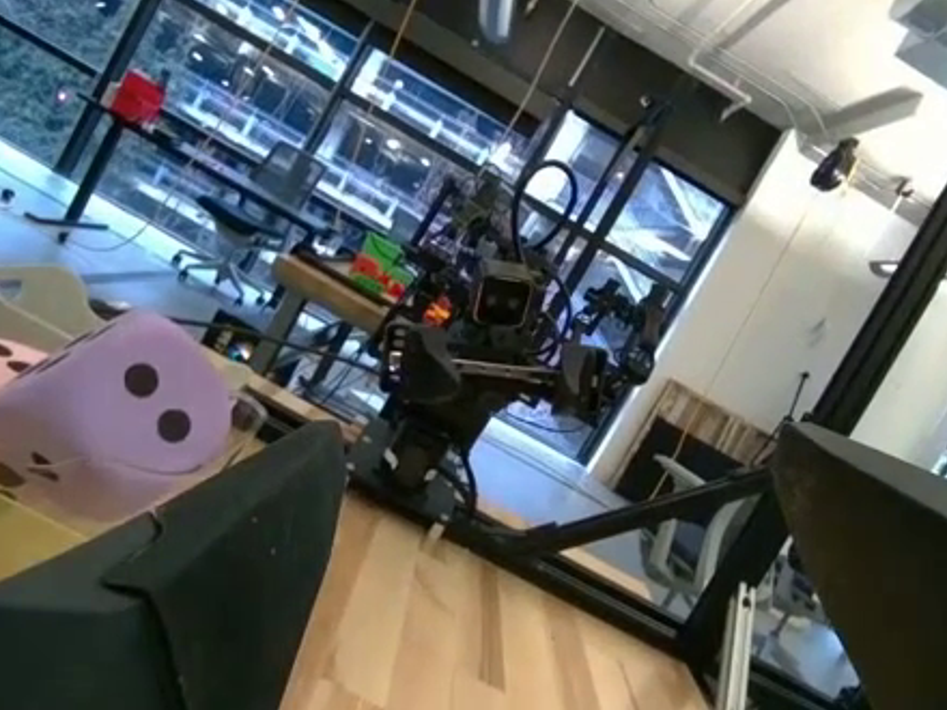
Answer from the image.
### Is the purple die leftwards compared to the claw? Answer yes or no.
Yes.

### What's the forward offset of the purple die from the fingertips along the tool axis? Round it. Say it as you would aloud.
Nineteen centimetres.

